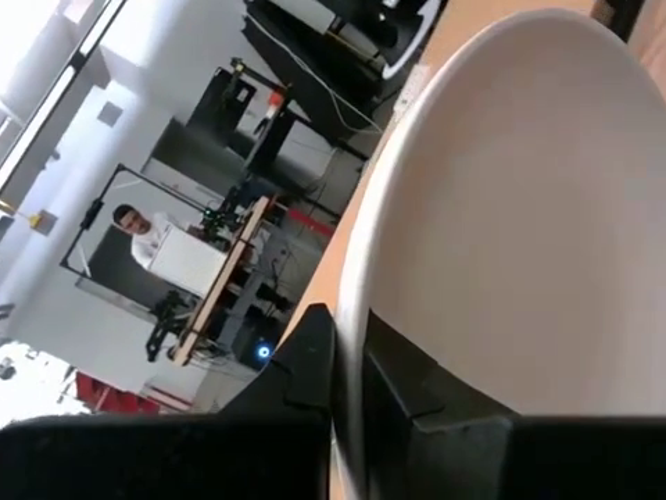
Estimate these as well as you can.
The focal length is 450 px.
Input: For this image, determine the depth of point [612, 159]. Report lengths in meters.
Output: 0.18
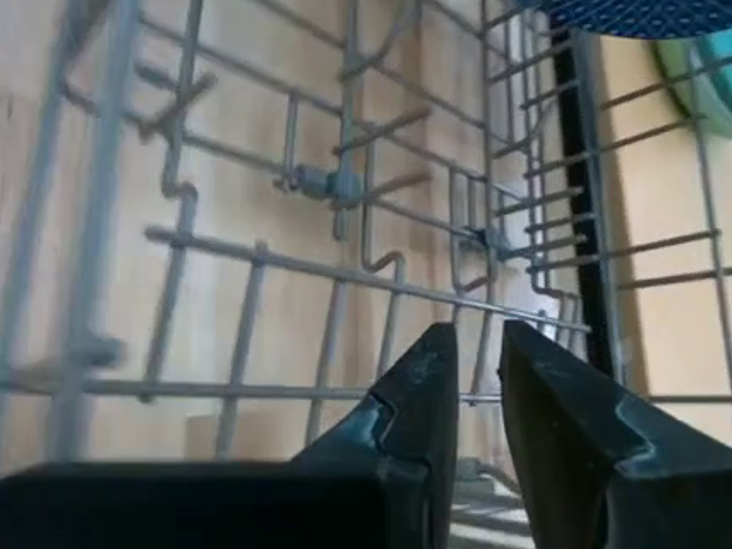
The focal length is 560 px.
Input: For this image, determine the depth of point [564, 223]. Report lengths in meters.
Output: 0.37
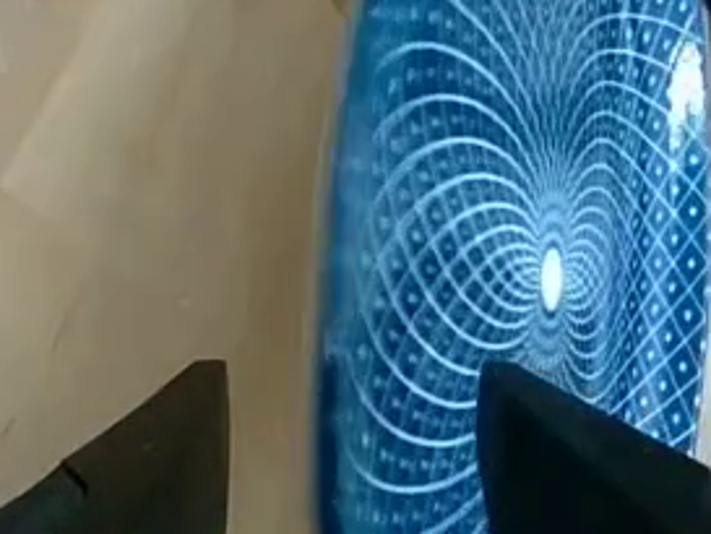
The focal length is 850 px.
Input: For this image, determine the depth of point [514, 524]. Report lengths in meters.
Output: 0.09
